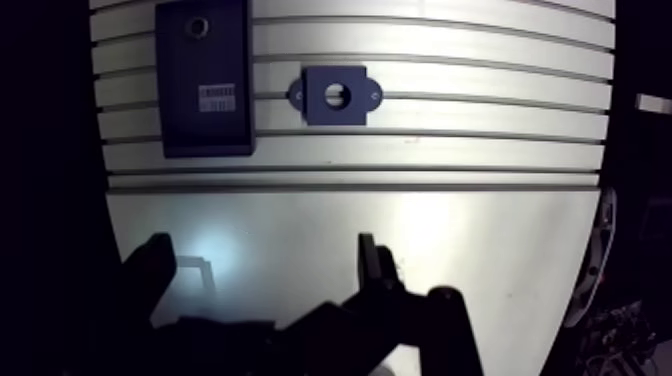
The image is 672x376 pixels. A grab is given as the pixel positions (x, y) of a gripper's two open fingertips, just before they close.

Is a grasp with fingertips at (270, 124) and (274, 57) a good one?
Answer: No

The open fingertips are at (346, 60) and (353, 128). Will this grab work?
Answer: Yes

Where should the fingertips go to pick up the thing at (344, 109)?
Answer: [[327, 59], [327, 129]]

